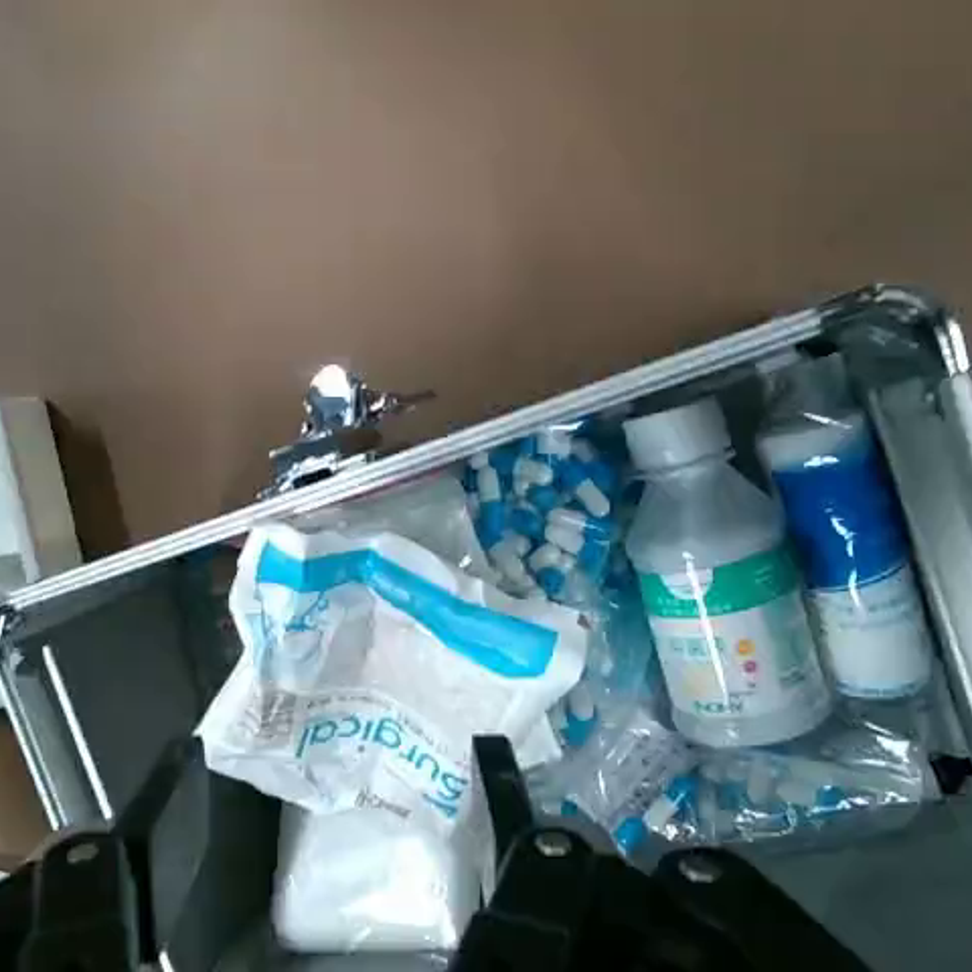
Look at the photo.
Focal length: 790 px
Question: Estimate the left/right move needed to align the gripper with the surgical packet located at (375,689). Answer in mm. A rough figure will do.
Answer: Right: 6 millimeters

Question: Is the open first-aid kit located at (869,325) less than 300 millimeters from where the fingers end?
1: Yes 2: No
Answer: 1: Yes

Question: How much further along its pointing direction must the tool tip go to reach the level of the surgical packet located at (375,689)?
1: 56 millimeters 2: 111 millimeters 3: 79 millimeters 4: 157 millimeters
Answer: 1: 56 millimeters

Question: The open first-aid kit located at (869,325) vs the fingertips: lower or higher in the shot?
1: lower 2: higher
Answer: 2: higher

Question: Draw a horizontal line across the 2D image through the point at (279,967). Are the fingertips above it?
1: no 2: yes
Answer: 2: yes

